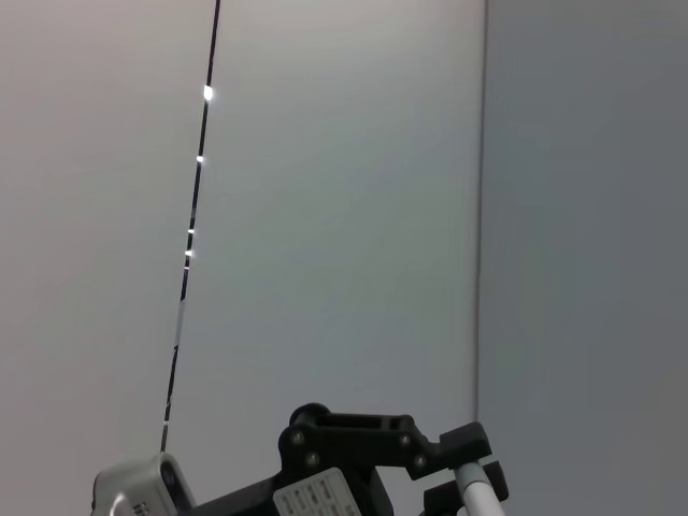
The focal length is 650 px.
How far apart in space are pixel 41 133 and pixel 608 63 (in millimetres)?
571

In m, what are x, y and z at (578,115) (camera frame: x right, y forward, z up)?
(0.231, 0.665, 0.147)

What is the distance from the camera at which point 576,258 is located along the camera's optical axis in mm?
642

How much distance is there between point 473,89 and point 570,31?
0.544ft

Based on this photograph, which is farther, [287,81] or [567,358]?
[287,81]

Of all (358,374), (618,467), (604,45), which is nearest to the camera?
(618,467)

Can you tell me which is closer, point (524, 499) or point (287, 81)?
point (524, 499)

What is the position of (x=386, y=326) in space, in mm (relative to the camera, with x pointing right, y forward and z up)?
(41, 758, -77)

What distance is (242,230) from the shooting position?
727mm

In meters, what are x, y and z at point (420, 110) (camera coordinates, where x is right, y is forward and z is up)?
(0.087, 0.817, 0.188)

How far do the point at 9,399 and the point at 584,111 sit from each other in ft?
2.058

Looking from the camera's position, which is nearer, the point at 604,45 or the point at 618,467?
the point at 618,467

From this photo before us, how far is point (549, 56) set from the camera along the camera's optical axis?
28.51 inches

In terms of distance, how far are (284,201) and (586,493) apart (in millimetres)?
430

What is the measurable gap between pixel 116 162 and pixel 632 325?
1.747 ft

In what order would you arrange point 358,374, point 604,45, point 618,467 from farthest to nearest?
point 358,374, point 604,45, point 618,467

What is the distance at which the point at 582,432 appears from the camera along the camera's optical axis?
0.604 m

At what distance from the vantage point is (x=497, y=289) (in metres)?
0.759

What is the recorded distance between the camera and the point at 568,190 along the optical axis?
667 millimetres

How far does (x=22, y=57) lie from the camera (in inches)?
26.75

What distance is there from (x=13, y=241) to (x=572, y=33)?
0.609 meters

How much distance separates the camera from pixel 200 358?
27.20 inches

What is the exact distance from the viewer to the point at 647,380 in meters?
0.544
